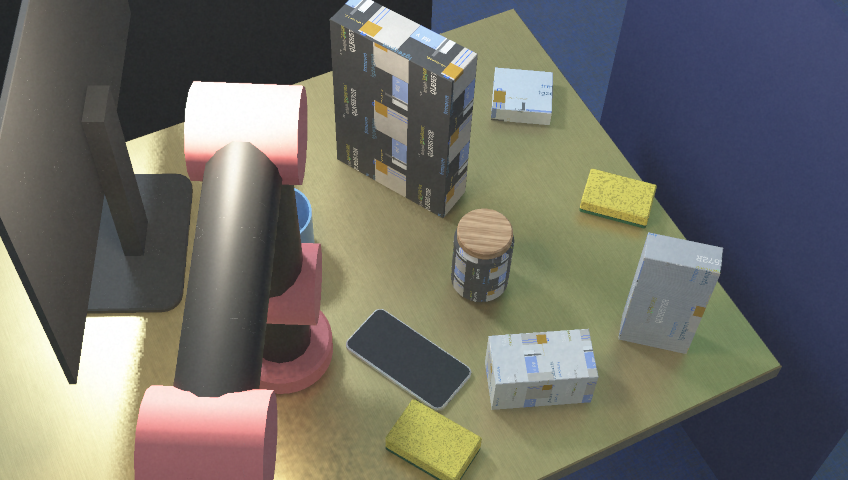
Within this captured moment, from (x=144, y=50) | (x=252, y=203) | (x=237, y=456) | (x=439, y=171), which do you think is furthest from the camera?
(x=144, y=50)

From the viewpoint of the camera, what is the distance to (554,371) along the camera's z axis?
1418 mm

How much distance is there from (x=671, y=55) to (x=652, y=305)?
2.078ft

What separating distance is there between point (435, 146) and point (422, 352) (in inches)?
10.27

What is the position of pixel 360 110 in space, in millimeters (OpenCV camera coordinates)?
(-83, -169, 1554)

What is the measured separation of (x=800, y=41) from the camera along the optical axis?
5.304ft

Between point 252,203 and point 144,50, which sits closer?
point 252,203

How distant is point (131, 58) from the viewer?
1.966 m

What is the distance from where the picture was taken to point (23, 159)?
1123 millimetres

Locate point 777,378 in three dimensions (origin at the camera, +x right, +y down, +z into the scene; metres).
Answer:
(0.593, 0.232, 1.998)

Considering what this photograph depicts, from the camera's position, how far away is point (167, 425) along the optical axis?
0.950 metres

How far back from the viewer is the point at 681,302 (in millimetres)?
1423

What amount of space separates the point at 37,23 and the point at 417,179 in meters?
0.573

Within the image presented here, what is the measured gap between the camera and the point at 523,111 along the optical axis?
1.703 meters

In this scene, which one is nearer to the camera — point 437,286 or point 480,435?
point 480,435

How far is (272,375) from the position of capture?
4.729ft

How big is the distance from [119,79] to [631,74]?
0.926 m
